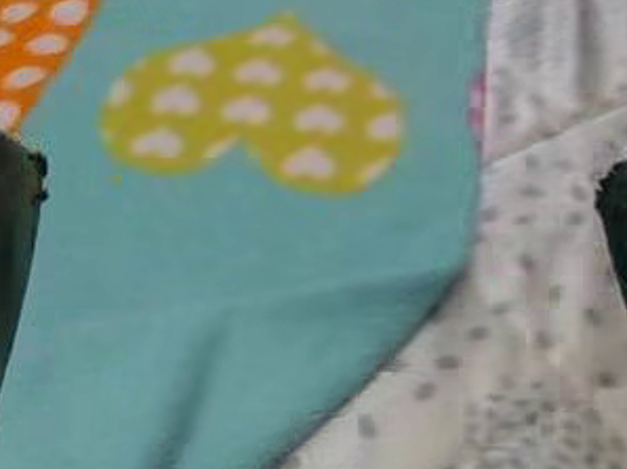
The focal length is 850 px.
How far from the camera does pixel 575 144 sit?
37.3cm

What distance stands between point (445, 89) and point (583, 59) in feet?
0.251

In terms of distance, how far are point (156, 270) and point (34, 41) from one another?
16.7 cm

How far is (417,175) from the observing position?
35.0 cm

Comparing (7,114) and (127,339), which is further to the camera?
(7,114)

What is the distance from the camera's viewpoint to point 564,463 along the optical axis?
27.1 cm

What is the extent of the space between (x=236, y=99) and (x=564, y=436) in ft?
0.639

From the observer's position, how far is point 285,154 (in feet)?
1.169

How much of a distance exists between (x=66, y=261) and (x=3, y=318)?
0.229 m

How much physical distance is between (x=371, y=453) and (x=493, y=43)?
232 mm

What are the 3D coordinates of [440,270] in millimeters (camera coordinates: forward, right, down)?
(315, 45, 12)

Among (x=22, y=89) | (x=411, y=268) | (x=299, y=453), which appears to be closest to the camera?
(x=299, y=453)

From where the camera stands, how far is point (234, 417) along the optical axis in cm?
26.9

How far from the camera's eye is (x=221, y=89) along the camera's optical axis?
1.266ft

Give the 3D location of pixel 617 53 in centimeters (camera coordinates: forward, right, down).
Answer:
(42.1, 14.8, -8.9)

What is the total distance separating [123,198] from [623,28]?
0.269m

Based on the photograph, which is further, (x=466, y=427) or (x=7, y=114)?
(x=7, y=114)

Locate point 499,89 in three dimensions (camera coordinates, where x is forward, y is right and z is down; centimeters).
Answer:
(39.8, 8.5, -6.7)

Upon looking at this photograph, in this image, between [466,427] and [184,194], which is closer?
[466,427]

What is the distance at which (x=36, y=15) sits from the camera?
0.423 meters

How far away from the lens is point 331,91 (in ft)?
1.271

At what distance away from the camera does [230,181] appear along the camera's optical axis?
13.53 inches

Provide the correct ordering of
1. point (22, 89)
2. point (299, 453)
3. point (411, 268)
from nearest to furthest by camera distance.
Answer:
1. point (299, 453)
2. point (411, 268)
3. point (22, 89)
